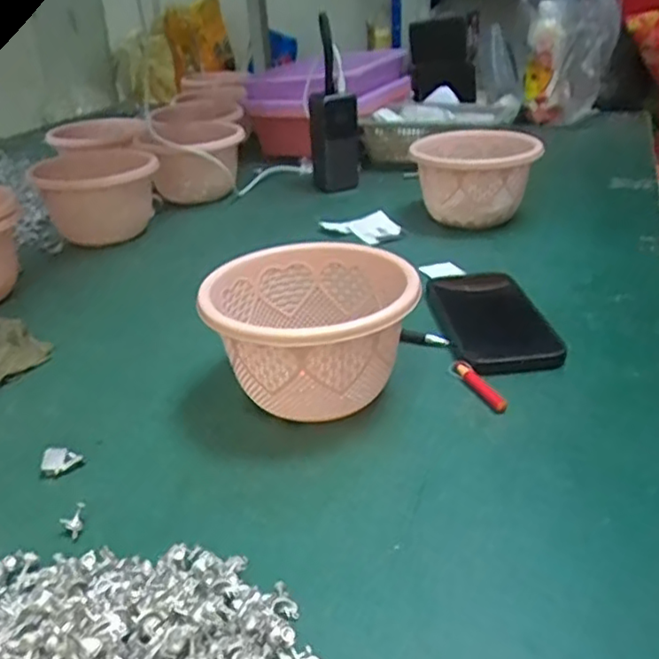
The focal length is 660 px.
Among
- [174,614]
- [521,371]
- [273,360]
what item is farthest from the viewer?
[521,371]

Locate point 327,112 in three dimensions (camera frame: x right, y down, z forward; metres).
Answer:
(-0.003, -0.270, 0.815)

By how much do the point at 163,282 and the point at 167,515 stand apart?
34.4 cm

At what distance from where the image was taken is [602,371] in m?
0.485

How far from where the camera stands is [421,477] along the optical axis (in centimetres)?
39.1

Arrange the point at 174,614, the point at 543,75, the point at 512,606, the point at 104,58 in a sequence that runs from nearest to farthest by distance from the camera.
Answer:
the point at 174,614
the point at 512,606
the point at 543,75
the point at 104,58

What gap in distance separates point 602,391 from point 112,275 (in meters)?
0.494

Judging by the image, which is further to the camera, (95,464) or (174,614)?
(95,464)

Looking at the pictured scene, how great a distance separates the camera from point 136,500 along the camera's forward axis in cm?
38.9

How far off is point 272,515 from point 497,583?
12.6 cm

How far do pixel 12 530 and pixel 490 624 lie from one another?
26.2 centimetres

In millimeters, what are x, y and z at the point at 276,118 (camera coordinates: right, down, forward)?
(-76, -304, 944)

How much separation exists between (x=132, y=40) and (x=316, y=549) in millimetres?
2089

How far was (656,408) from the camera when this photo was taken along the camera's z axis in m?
0.450

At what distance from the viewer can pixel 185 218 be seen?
0.825 metres

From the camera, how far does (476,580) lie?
32.9 cm

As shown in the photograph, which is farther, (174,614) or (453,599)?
(453,599)

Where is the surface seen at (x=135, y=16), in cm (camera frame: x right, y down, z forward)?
(-66.9, -108.3, 227.0)

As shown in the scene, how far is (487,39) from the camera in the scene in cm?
106.4

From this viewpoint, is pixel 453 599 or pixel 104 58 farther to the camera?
pixel 104 58

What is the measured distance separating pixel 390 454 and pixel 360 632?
0.422 feet

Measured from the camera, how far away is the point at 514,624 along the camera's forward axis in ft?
0.996

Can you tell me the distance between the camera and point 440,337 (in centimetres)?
51.9
